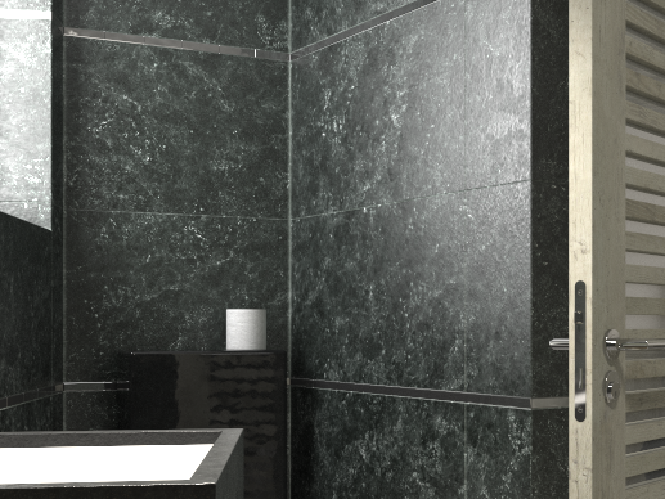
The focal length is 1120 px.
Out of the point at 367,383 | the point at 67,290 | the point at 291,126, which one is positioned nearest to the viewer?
the point at 367,383

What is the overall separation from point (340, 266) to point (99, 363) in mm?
828

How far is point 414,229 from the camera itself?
3.27 meters

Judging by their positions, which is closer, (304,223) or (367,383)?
(367,383)

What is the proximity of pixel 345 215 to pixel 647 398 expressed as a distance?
5.15 ft

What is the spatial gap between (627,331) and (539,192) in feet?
2.29

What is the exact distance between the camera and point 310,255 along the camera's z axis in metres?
3.84

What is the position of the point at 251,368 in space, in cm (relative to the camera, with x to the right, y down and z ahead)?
(-25, 38, 365)

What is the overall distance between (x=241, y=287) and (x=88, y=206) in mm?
552

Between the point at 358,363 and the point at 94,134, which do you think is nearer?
the point at 358,363

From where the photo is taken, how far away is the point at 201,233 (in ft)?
12.7

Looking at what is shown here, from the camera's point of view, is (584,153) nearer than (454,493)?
Yes

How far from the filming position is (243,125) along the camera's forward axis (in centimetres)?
395

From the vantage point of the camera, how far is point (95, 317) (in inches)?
147

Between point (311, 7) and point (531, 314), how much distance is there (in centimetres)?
157

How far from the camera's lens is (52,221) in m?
3.56

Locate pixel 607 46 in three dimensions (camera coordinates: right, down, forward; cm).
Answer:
(53, -40, 216)

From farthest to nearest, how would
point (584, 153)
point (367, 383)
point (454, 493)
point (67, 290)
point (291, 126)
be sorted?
1. point (291, 126)
2. point (67, 290)
3. point (367, 383)
4. point (454, 493)
5. point (584, 153)

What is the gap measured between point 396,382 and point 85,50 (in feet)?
4.84

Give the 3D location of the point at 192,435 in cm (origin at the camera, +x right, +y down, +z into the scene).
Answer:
(-27, 37, 226)

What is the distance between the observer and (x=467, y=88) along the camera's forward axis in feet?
10.0

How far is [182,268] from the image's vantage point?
385 centimetres

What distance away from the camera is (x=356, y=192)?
358 cm
